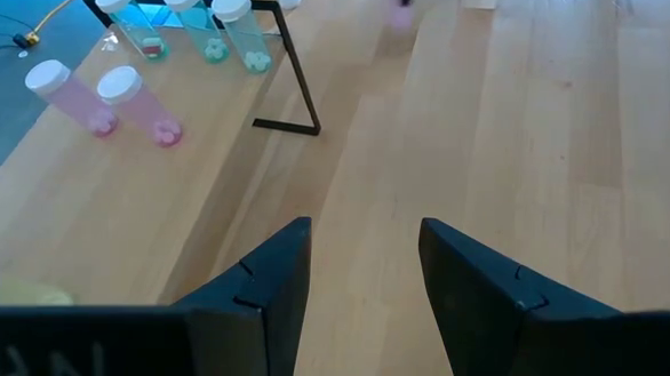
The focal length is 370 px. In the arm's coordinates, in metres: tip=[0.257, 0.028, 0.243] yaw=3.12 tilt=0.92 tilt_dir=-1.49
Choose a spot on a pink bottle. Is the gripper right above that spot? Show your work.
Pink bottle: pixel (50, 80)
Spot straight below the gripper: (384, 350)
Gap right in the image ~ -0.213 m
Gap up in the image ~ 0.145 m
Image right, in the arm's axes = (cos(yaw), sin(yaw)) = (cos(3.12), sin(3.12)) = (-1.000, 0.022)
Image up, in the arm's axes = (-sin(yaw), cos(yaw)) = (-0.022, -1.000)
Move = gap right * image right + gap up * image up = -0.213 * (-1.000, 0.022) + 0.145 * (-0.022, -1.000) = (0.210, -0.150) m
Goal = tip + move = (0.257, 0.028) + (0.210, -0.150) = (0.467, -0.122) m
Length of the move = sqrt(0.210**2 + (-0.150)**2) = 0.258 m
Lined up (within 0.02 m)? 0.258 >= 0.02, so no
